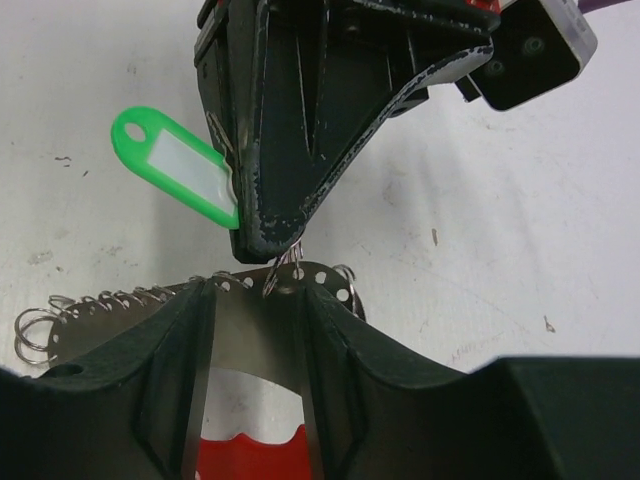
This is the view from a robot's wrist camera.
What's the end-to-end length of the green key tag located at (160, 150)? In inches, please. 1.5
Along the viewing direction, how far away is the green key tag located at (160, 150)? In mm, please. 118
